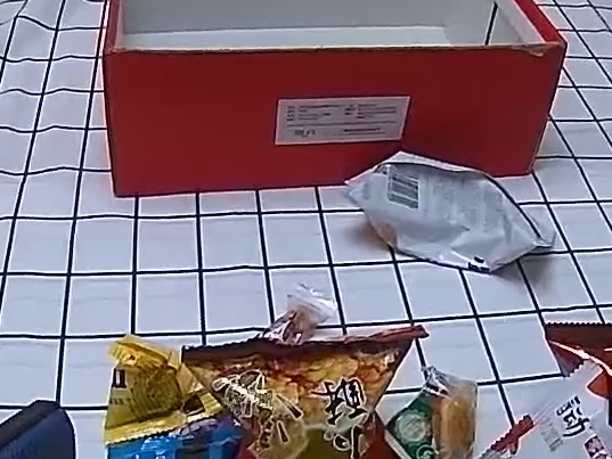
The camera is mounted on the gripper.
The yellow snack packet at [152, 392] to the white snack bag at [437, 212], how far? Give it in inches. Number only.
8.1

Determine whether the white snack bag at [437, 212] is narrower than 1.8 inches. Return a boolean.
false

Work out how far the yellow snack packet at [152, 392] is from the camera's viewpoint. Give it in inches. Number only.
15.2

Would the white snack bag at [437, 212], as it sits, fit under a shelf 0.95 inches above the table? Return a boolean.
false

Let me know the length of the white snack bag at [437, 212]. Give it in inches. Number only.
4.9

